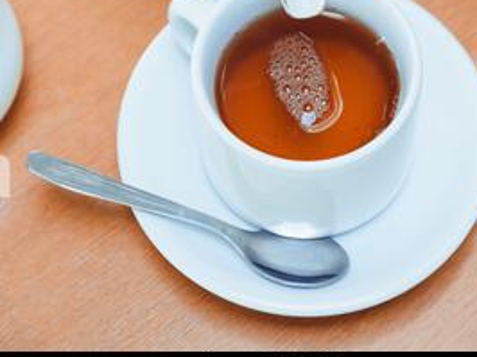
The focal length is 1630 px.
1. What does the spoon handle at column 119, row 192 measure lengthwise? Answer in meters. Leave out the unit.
0.087
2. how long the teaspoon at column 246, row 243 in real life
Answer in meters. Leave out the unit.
0.127
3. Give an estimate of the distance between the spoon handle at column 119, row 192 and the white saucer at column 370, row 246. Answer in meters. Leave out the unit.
0.100
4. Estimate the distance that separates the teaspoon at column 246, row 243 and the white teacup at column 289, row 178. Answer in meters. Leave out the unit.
0.045
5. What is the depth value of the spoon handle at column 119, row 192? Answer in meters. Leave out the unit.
0.637
